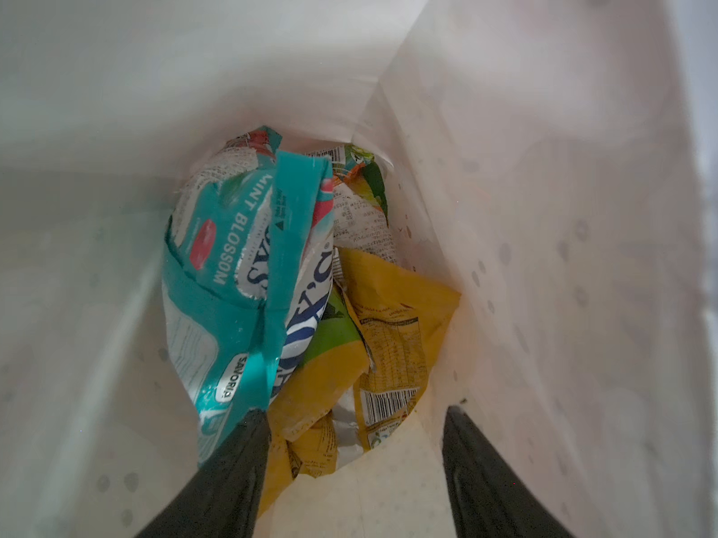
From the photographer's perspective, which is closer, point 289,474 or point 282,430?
point 282,430

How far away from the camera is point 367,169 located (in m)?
0.20

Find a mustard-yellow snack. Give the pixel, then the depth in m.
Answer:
(397,326), 0.166 m

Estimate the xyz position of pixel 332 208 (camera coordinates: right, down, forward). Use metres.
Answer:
(-0.009, -0.020, 0.103)

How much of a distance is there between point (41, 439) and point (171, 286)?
56mm

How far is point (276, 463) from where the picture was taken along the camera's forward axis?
17.1 cm

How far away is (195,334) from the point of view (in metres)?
0.11

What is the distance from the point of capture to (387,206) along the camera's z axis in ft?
0.69

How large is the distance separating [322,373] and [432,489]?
0.23 meters

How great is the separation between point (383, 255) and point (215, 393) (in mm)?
113

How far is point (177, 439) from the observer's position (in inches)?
5.94

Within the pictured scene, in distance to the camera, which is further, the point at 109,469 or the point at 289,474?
the point at 289,474

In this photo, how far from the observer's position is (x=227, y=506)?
6.9 cm

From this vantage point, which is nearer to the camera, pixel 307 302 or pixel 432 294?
pixel 307 302

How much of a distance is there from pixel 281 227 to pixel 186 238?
0.04 metres

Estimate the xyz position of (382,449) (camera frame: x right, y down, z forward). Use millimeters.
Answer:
(22, 157, 286)

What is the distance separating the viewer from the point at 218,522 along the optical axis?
65 millimetres

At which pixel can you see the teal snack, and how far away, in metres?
(233, 279), 0.104 metres

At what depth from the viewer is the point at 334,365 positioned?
15.4cm
